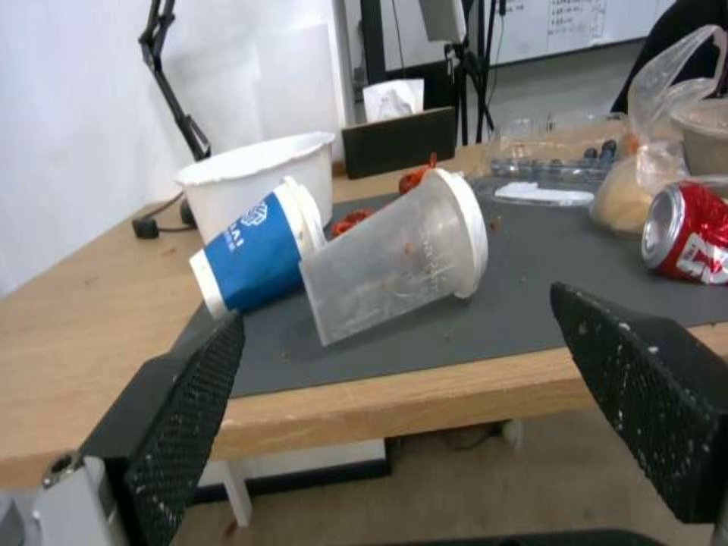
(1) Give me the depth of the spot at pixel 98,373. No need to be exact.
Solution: approx. 347 millimeters
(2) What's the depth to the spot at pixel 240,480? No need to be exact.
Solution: approx. 1146 millimeters
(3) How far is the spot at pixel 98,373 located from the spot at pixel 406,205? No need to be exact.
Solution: approx. 311 millimeters
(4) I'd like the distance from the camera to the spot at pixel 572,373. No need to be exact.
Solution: approx. 245 millimeters
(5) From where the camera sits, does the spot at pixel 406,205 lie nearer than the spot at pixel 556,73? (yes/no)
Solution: yes
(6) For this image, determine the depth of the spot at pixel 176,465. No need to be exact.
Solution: approx. 81 millimeters
